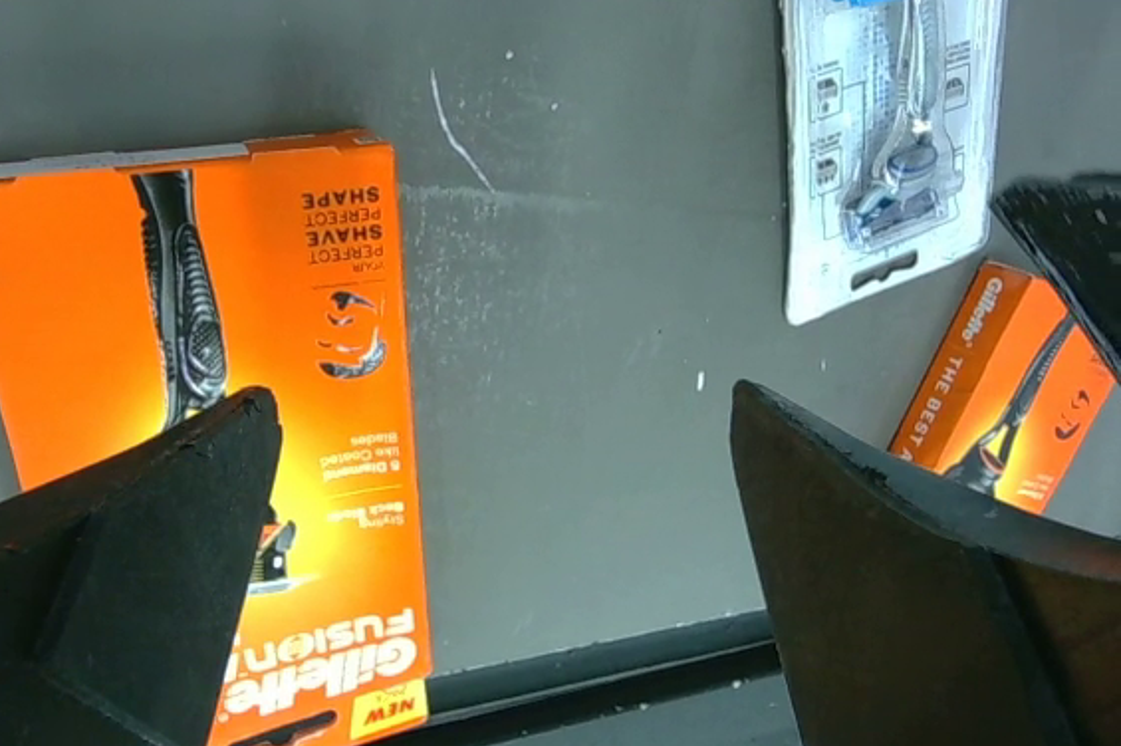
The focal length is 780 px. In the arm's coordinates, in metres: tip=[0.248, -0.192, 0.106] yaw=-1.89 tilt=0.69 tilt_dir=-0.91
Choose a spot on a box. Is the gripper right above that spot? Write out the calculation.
Box: pixel (143, 284)
Spot straight below the gripper: (397, 304)
Gap right in the image ≈ -0.061 m
Gap up in the image ≈ 0.013 m
Image right, in the arm's axes = (cos(yaw), sin(yaw)) = (cos(-1.89), sin(-1.89)) = (-0.314, -0.949)
Image up, in the arm's axes = (-sin(yaw), cos(yaw)) = (0.949, -0.314)
Move = gap right × image right + gap up × image up = -0.061 × (-0.314, -0.949) + 0.013 × (0.949, -0.314) = (0.031, 0.054) m
New position = tip + move = (0.248, -0.192) + (0.031, 0.054) = (0.279, -0.138) m
Length of the move = √(0.031² + 0.054²) = 0.062 m
Lined up (within 0.02 m)? 0.062 ≥ 0.02, so no
